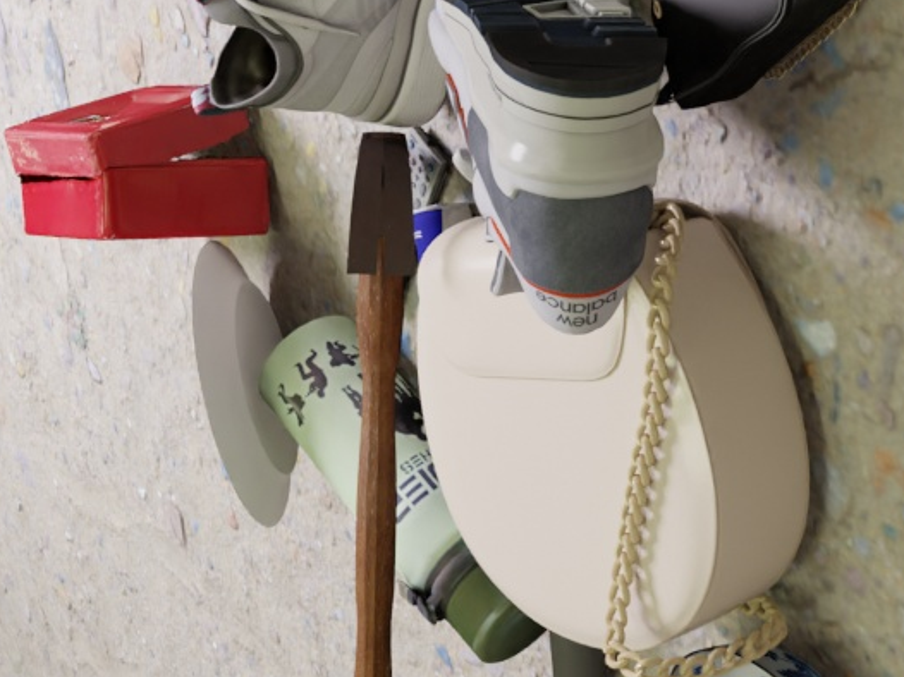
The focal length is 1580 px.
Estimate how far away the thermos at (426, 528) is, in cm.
93.2
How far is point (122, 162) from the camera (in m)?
1.004
